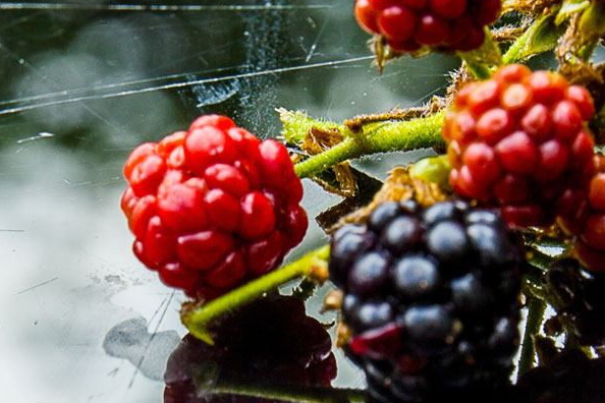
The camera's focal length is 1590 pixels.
dist the hairy stem at 378,142 to point 5,341: 3.8cm
point 361,332-the hairy stem at 378,142 closer to camera: Point 361,332
point 227,14 depth value: 19.2cm
point 5,341 distance to camera: 14.3cm
point 28,105 depth estimate: 17.9cm
